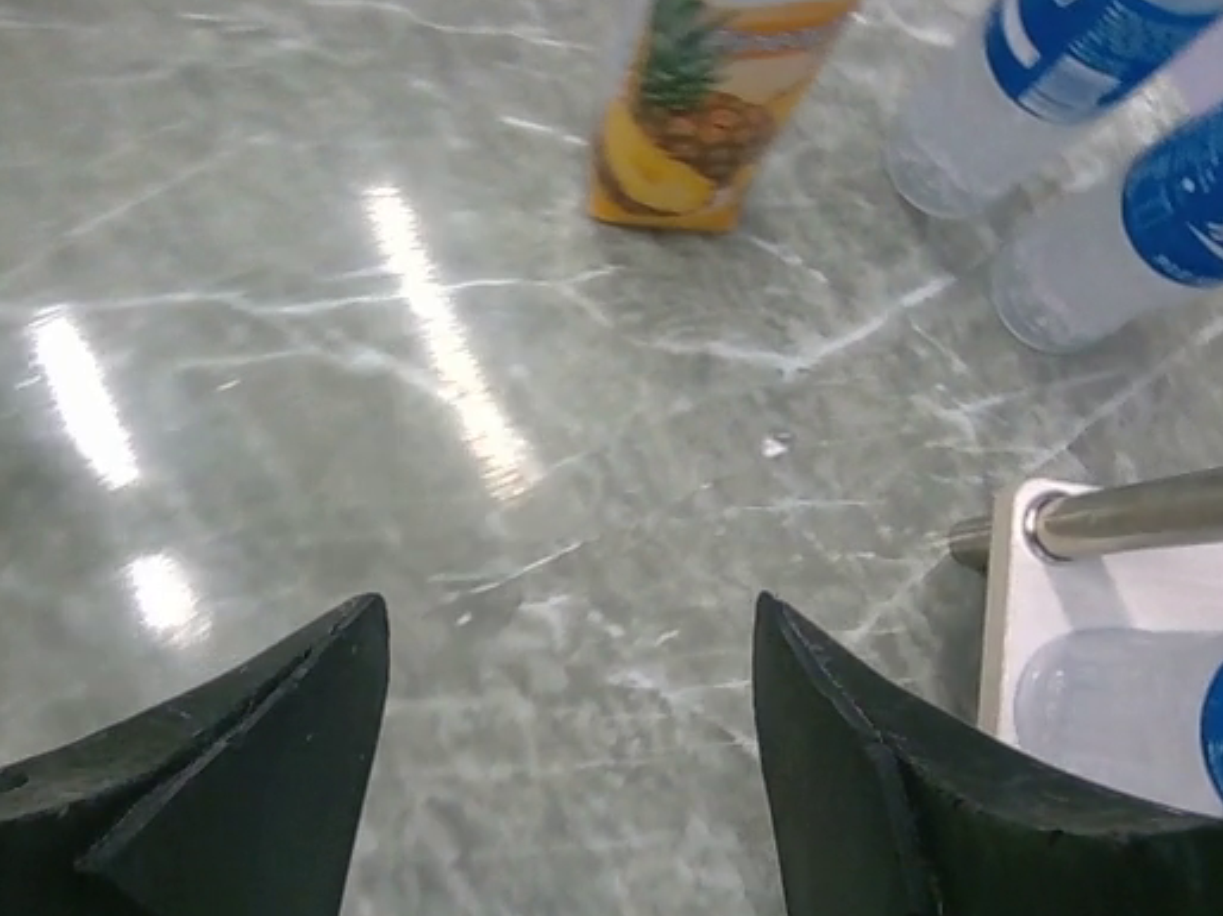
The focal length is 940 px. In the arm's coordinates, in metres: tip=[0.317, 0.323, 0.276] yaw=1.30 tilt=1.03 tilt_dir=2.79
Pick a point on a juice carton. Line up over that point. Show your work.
Juice carton: pixel (748, 13)
Spot straight below the gripper: (507, 633)
Error right in the picture ≈ 0.062 m
Error up in the picture ≈ 0.180 m
Picture right, in the arm's axes = (cos(yaw), sin(yaw)) = (cos(1.30), sin(1.30)) = (0.267, 0.964)
Picture up, in the arm's axes = (-sin(yaw), cos(yaw)) = (-0.964, 0.267)
Move = error right × picture right + error up × picture up = 0.062 × (0.267, 0.964) + 0.180 × (-0.964, 0.267) = (-0.157, 0.108) m
Target = tip + move = (0.317, 0.323) + (-0.157, 0.108) = (0.160, 0.431) m
Length of the move = √((-0.157)² + 0.108²) = 0.191 m
Already lined up (within 0.02 m)? 0.191 ≥ 0.02, so no
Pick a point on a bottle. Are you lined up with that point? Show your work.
Bottle: pixel (1100, 8)
Spot straight below the gripper: (507, 633)
Error right in the picture ≈ 0.189 m
Error up in the picture ≈ 0.207 m
Picture right, in the arm's axes = (cos(yaw), sin(yaw)) = (cos(1.30), sin(1.30)) = (0.267, 0.964)
Picture up, in the arm's axes = (-sin(yaw), cos(yaw)) = (-0.964, 0.267)
Move = error right × picture right + error up × picture up = 0.189 × (0.267, 0.964) + 0.207 × (-0.964, 0.267) = (-0.149, 0.237) m
Target = tip + move = (0.317, 0.323) + (-0.149, 0.237) = (0.168, 0.560) m
Length of the move = √((-0.149)² + 0.237²) = 0.280 m
Lined up (within 0.02 m)? 0.280 ≥ 0.02, so no
